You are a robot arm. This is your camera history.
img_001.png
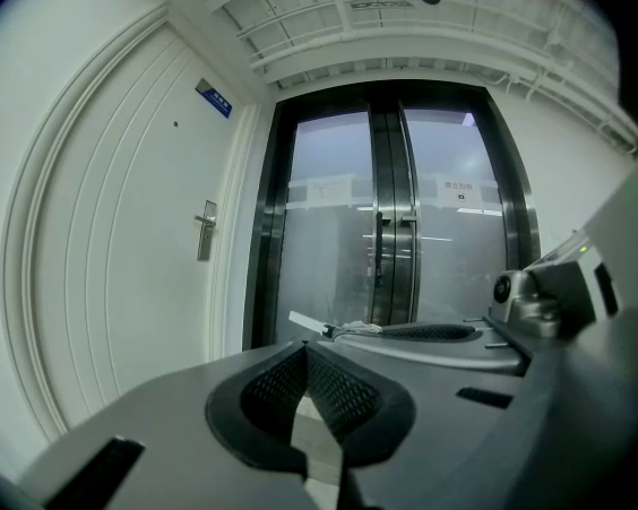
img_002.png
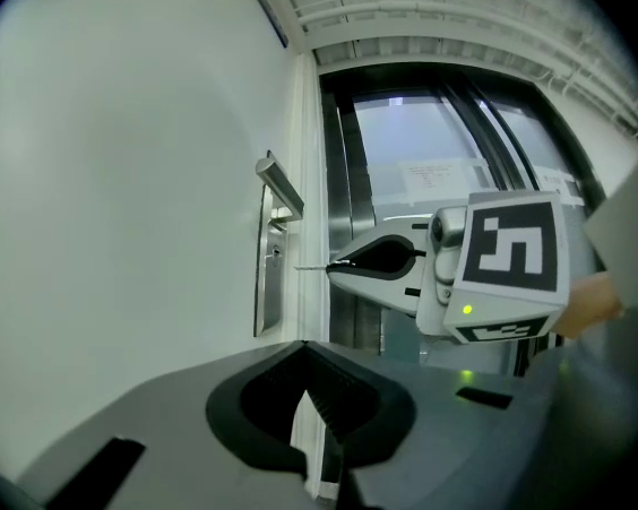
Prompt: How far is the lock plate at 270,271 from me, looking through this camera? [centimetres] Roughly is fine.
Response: roughly 26 centimeters

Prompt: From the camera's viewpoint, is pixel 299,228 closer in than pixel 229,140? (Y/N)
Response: N

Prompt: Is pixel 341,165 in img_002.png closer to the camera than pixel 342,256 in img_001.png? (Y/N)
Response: Y

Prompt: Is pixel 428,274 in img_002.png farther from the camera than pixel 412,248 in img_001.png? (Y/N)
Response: N

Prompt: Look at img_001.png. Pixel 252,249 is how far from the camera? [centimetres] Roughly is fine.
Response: roughly 112 centimeters

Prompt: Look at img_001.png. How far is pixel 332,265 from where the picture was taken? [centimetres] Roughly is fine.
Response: roughly 108 centimeters

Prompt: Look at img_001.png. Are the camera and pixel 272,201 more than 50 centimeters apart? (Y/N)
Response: Y

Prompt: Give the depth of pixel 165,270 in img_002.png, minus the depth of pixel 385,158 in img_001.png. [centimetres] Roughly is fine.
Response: -93 centimeters

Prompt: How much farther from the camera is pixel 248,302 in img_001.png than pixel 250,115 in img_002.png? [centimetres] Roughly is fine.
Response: 85 centimeters

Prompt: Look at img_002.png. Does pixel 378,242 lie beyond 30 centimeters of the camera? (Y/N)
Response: N

